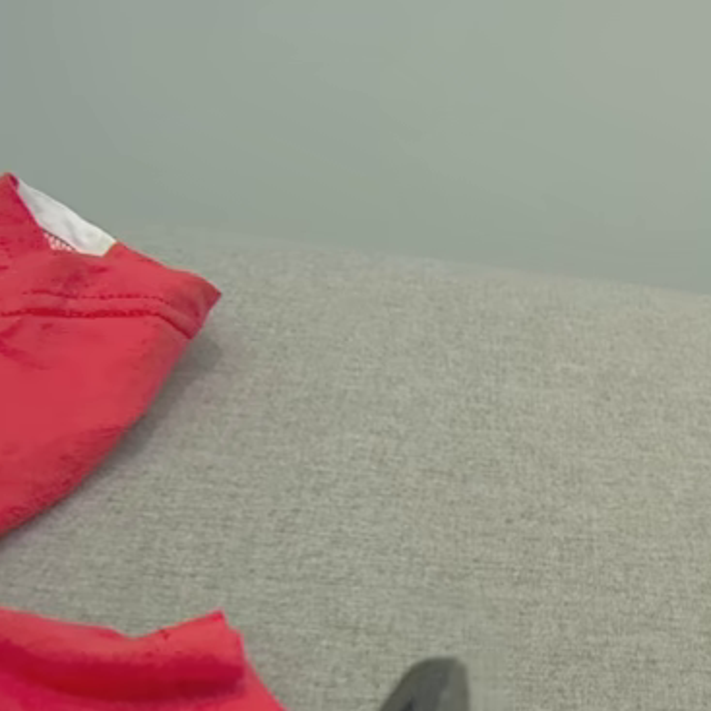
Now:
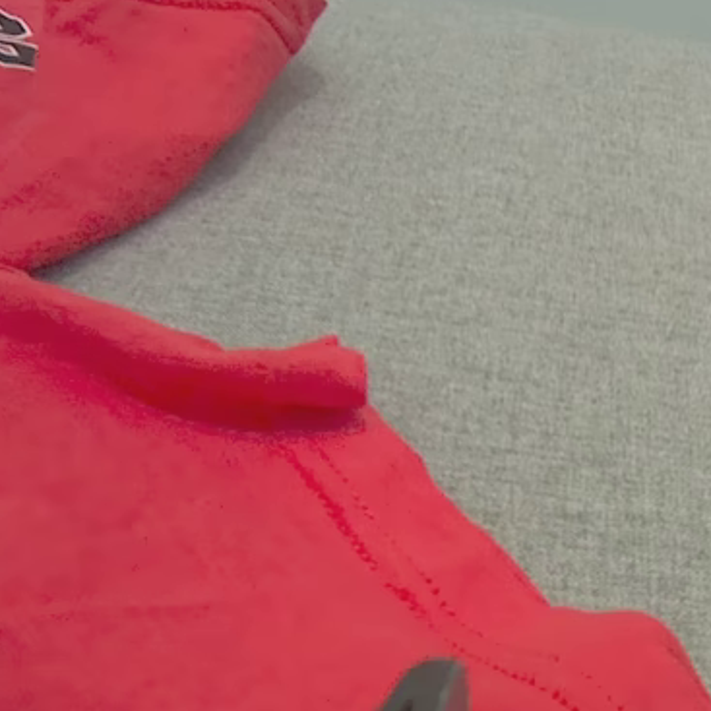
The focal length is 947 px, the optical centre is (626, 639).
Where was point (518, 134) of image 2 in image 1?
[391, 394]
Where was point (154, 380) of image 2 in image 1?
[59, 672]
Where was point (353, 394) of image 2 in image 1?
[232, 668]
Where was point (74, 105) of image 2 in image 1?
out of view
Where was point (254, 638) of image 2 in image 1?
out of view
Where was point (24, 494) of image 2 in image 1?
out of view
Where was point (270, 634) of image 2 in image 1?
out of view
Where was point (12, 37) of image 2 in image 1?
out of view
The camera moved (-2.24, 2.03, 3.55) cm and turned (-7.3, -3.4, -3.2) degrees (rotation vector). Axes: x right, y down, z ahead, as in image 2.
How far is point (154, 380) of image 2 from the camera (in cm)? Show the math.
Match in image 1: (59, 672)
Lens distortion: small
With the camera's turn undone = (59, 672) rotated by (7.3, 3.4, 3.2) degrees = (132, 523)
Disparity in y = 523 - 380 = 143 px
Pixels from centre = 523 - 639 = -116 px
Depth = (focal length * move down - pixels from centre * move ahead) / disparity = (947 * 2.03 - (-116) * 3.55) / 143 = (1922.41 - (-411.8)) / 143 = 2334.21 / 143 = 16.3 cm
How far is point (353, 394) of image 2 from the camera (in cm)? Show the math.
Match in image 1: (232, 668)
Lens distortion: small
With the camera's turn undone = (232, 668) rotated by (7.3, 3.4, 3.2) degrees = (297, 528)
Disparity in y = 528 - 394 = 134 px
Pixels from centre = 528 - 639 = -111 px
Depth = (focal length * move down - pixels from centre * move ahead) / disparity = (947 * 2.03 - (-111) * 3.55) / 134 = (1922.41 - (-394.05)) / 134 = 2316.46 / 134 = 17.3 cm
